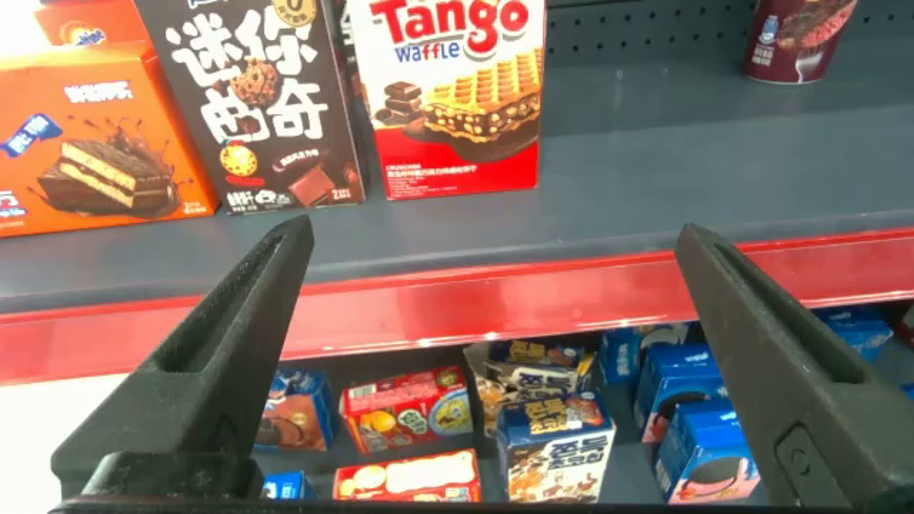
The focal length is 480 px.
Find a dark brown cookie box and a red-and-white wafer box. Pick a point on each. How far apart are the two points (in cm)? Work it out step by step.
Dark brown cookie box: pixel (257, 106), depth ≈ 25.9 cm
Red-and-white wafer box: pixel (457, 93), depth ≈ 26.0 cm
Difference across the image ≈ 10.9 cm
Depth difference = 26.0 - 25.9 = 0.1 cm
Total distance = sqrt(difference across the image^2 + depth difference^2) = sqrt(10.9^2 + 0.1^2) = 10.9 cm
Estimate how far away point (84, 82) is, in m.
0.250
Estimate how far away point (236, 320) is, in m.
0.089
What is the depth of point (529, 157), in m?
0.289
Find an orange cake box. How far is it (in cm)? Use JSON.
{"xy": [86, 136], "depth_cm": 26.9}
